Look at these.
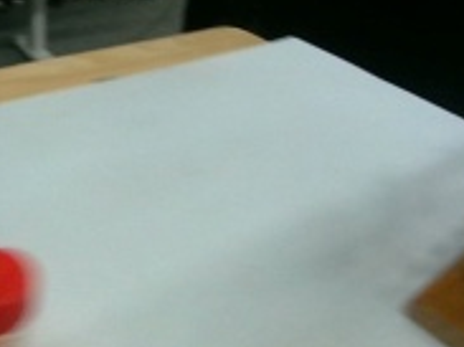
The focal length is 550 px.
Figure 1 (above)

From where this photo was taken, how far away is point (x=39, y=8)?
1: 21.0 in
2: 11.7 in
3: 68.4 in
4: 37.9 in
3: 68.4 in
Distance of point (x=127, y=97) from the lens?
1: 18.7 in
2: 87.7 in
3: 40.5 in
1: 18.7 in
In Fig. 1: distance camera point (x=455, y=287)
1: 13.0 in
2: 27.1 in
1: 13.0 in
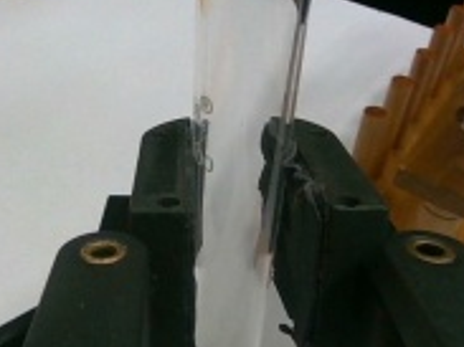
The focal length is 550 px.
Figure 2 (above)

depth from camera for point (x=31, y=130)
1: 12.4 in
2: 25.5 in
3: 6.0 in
1: 12.4 in
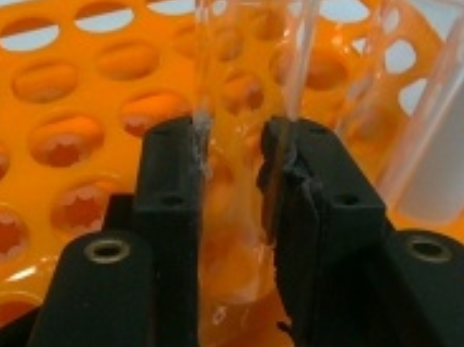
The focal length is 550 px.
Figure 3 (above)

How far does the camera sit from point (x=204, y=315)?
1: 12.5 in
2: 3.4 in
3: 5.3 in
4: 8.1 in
2: 3.4 in
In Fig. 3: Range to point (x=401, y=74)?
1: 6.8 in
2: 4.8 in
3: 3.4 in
3: 3.4 in
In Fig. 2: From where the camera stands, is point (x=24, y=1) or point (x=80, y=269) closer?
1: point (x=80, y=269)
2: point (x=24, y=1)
1: point (x=80, y=269)
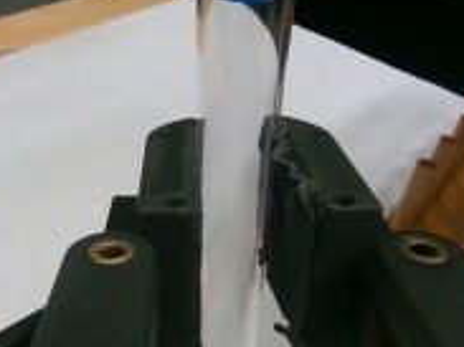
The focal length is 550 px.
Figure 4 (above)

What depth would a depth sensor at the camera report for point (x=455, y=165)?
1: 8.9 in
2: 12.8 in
2: 12.8 in
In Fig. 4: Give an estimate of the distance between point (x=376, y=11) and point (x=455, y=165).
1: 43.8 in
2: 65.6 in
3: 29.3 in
3: 29.3 in
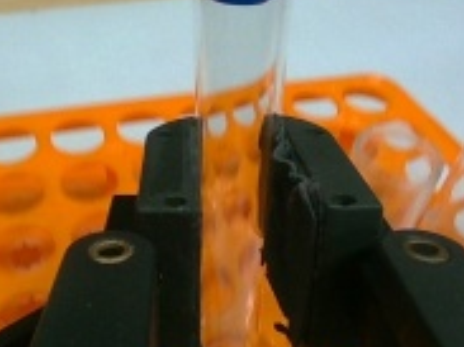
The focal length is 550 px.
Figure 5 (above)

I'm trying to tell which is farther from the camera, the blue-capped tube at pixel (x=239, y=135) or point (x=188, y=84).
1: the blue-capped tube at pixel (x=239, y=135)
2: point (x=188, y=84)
2: point (x=188, y=84)
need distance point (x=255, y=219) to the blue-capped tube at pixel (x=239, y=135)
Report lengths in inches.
0.6 in.
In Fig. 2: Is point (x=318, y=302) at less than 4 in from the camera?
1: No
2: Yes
2: Yes
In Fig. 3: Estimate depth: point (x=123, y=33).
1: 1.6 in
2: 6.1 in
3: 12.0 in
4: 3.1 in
2: 6.1 in
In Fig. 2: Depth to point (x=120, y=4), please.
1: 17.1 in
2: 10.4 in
1: 17.1 in
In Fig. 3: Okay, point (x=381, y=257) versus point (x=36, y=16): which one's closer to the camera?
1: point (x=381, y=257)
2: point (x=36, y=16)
1: point (x=381, y=257)
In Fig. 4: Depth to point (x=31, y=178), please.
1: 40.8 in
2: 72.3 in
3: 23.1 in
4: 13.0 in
4: 13.0 in
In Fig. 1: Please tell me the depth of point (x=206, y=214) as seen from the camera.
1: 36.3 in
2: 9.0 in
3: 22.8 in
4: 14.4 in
4: 14.4 in
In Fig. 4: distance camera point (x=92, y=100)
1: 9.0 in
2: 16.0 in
2: 16.0 in
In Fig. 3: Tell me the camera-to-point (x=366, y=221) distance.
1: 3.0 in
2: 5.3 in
1: 3.0 in
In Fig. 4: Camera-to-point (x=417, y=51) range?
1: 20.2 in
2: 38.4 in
2: 38.4 in
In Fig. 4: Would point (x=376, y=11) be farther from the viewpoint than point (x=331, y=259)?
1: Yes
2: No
1: Yes
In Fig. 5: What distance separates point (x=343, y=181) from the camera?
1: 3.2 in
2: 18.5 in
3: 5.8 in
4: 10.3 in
1: 3.2 in
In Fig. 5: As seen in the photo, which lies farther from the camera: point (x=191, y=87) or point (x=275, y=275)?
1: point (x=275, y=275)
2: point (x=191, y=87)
2: point (x=191, y=87)
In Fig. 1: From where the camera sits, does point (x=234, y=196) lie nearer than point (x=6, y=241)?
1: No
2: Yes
1: No
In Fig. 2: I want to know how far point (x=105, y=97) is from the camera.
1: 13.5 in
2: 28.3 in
1: 13.5 in
